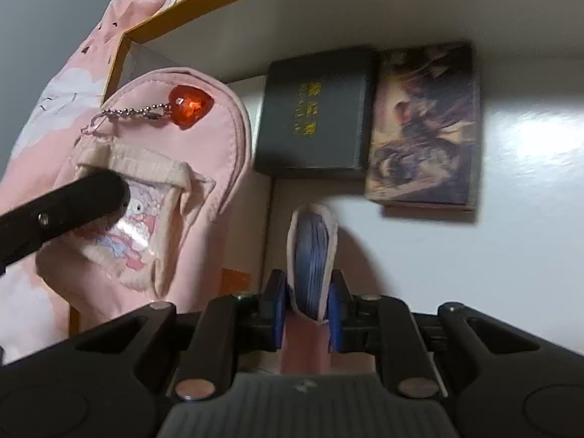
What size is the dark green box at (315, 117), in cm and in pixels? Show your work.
Actual size ≈ 7.5 cm
Edges: (308, 176), (325, 51)
Size in the image = √((325 - 308)² + (176 - 51)²) = 126 px
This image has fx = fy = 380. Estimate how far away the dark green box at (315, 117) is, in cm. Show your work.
Distance from the camera = focal length · actual size / size in the image = 380 · 7.5 / 126 = 22.6 cm
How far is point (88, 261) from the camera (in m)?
0.137
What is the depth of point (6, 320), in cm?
25.2
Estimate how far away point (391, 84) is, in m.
0.198
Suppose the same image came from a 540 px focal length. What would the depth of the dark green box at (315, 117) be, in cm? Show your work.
Distance from the camera = focal length · actual size / size in the image = 540 · 7.5 / 126 = 32.1 cm
